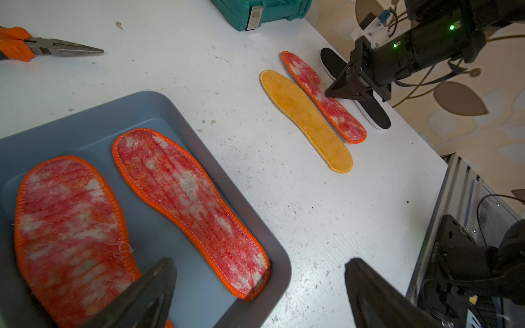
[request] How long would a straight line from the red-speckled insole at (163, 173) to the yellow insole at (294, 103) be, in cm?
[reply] Roughly 25.0 centimeters.
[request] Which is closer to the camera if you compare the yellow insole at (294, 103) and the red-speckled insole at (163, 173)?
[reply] The red-speckled insole.
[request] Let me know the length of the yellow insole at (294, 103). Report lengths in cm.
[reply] Roughly 23.9 centimeters.
